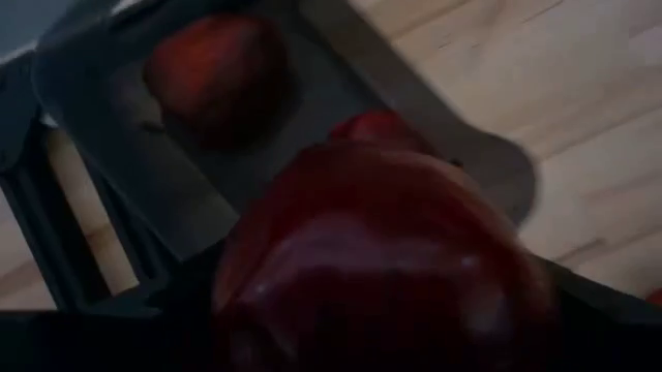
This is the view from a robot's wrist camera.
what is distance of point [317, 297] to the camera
0.058 m, roughly.
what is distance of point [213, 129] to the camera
0.202 m, roughly.
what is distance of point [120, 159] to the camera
0.209 m, roughly.
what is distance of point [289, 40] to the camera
0.218 m, roughly.
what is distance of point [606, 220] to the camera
0.211 m, roughly.
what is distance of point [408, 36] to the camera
0.216 m, roughly.
